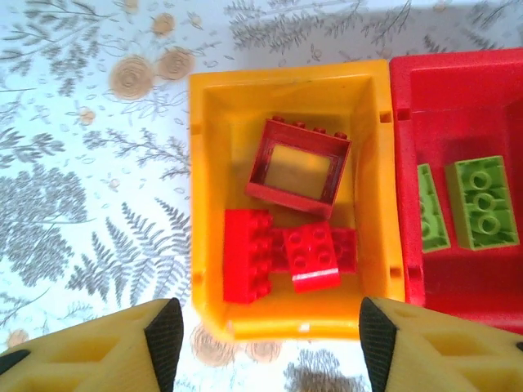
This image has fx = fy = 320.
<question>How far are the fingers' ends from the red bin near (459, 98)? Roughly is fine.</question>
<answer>Distance is 22 cm.</answer>
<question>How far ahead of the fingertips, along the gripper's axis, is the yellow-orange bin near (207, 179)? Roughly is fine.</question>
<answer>About 11 cm along the axis.</answer>
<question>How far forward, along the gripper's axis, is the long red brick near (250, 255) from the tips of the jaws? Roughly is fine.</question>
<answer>Still 10 cm.</answer>
